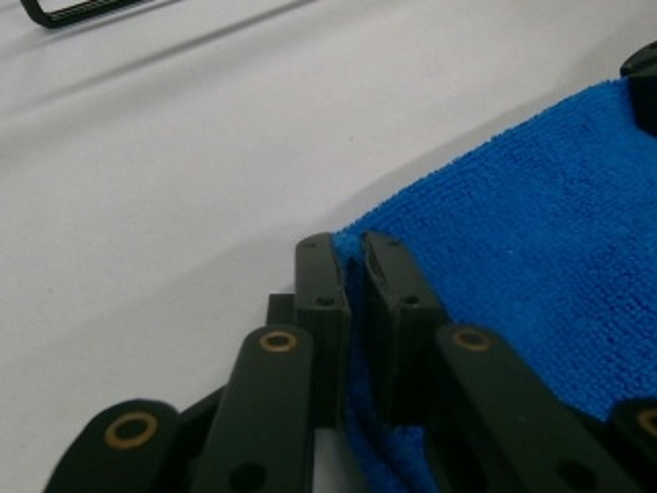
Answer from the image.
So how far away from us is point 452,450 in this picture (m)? 0.068 m.
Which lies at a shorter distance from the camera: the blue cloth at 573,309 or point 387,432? Point 387,432.
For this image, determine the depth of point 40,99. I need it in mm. 121 mm.
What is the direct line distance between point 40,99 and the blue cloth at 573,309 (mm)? 149 mm.
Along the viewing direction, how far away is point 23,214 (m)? 0.107 m.
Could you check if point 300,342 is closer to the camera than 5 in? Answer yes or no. Yes.
